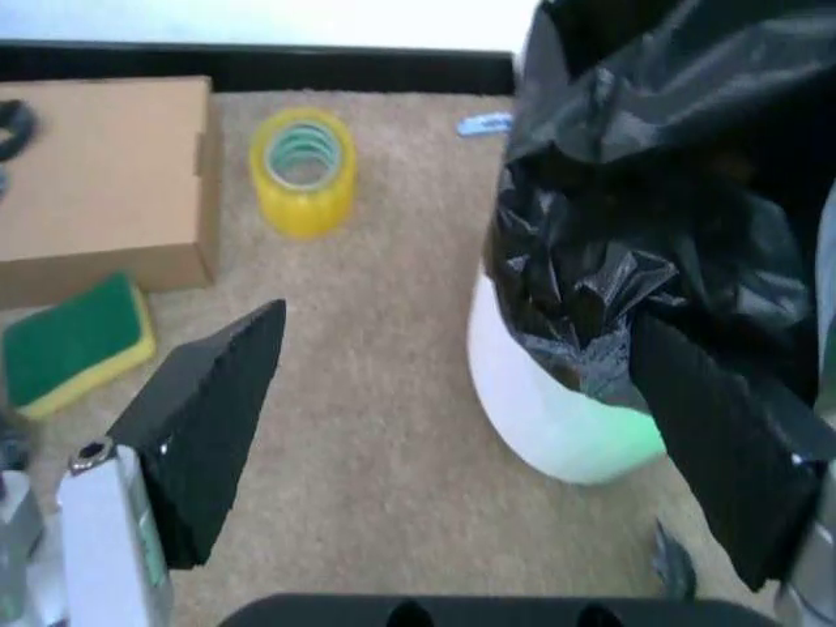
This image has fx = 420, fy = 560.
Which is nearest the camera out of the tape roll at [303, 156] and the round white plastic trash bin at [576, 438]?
the round white plastic trash bin
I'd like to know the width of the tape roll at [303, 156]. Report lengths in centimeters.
approximately 11.3 cm
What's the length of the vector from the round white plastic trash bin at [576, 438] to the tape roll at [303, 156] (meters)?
approximately 0.377 m
